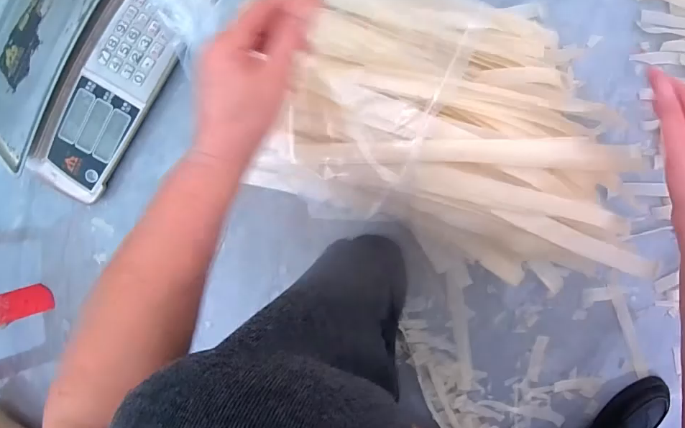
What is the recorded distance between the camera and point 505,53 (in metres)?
0.398

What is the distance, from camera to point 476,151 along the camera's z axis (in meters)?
0.347

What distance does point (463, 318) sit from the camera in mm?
522

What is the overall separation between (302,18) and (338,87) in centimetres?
8.0

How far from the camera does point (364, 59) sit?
1.197ft

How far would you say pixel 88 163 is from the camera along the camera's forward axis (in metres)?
0.528

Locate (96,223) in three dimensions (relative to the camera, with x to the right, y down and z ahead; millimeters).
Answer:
(-370, 1, 586)

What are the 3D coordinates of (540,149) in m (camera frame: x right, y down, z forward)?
(0.166, -0.059, 0.348)

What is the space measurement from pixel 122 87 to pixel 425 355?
526 mm

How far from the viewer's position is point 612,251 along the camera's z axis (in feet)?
1.049

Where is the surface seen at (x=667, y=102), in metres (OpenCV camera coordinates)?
(0.241, -0.096, 0.264)

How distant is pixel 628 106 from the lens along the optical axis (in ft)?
1.452

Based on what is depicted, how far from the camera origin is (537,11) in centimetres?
42.0

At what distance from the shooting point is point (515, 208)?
1.124ft
